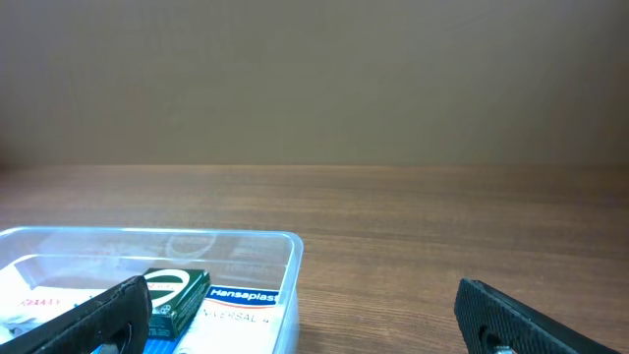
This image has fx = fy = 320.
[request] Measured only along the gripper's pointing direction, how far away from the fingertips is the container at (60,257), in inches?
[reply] 7.5 inches ahead.
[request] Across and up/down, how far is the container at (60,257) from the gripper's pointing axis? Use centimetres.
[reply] It's 26.4 centimetres to the left and 14.3 centimetres down.
